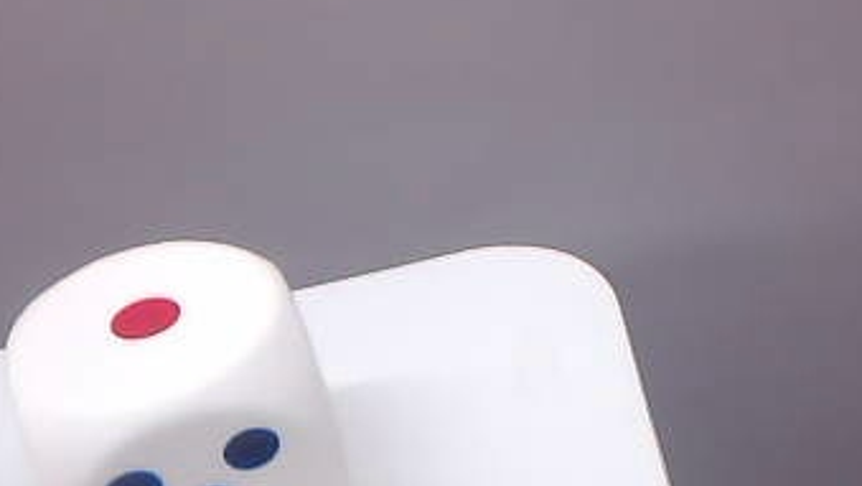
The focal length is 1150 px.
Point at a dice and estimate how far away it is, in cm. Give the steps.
Pixel: (174, 405)
Edges: (35, 469), (319, 374)
Size in the image = √((319 − 35)² + (469 − 374)²) = 299 px
Actual size ≈ 8.2 cm
Distance = focal length × actual size ÷ size in the image = 1150 × 8.2 ÷ 299 = 31.5 cm
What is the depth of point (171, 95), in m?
0.757
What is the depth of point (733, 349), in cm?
92.0
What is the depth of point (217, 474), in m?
0.326
